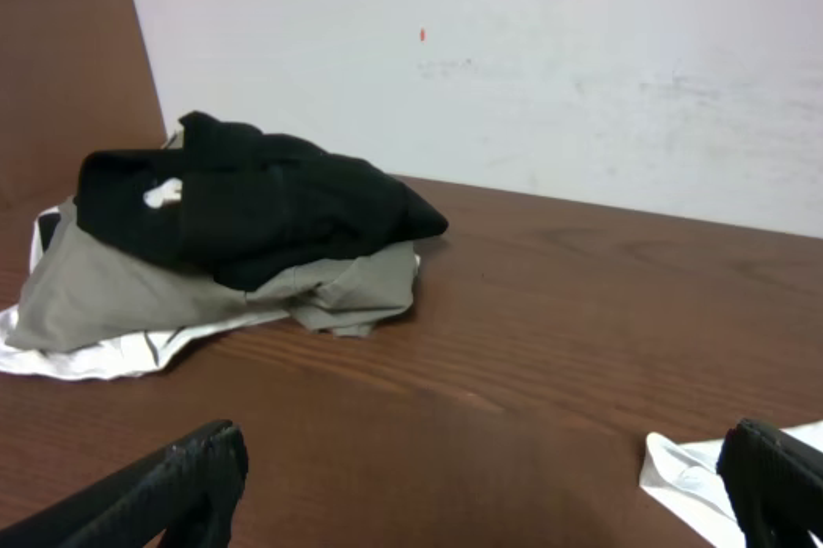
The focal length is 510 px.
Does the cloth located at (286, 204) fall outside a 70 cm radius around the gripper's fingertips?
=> No.
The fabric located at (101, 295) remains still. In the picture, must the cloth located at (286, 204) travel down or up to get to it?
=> down
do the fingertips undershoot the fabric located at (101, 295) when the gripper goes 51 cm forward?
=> No.
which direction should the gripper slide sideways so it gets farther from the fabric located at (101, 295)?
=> right
